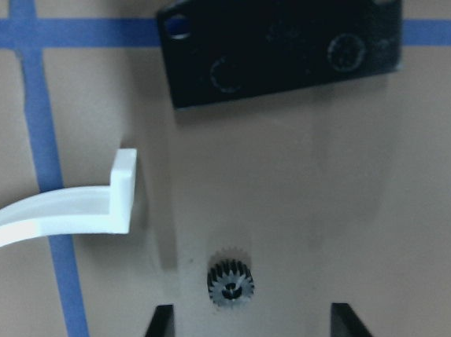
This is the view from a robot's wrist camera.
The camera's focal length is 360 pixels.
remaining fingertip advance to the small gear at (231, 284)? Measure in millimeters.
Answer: About 12 millimeters.
